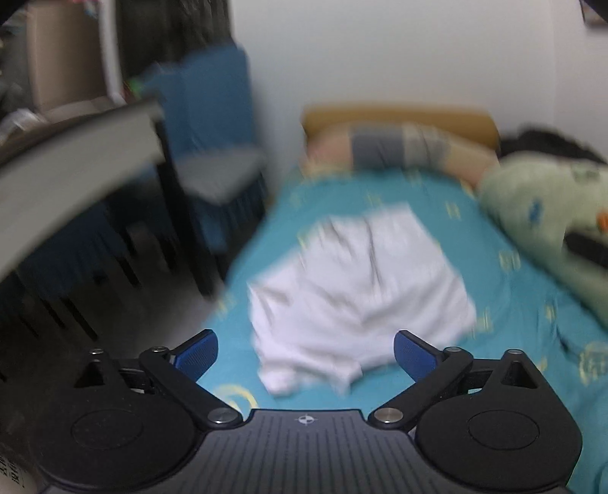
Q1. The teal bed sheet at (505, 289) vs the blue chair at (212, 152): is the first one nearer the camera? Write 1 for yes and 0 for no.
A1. 1

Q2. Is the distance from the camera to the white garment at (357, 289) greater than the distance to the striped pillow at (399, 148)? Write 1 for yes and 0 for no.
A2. 0

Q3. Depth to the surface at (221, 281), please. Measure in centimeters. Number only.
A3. 113.2

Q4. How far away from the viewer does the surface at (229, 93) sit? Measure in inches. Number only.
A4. 39.3

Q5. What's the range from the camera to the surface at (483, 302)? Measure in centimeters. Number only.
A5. 38.3

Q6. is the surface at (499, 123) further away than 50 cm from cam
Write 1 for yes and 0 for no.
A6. 1

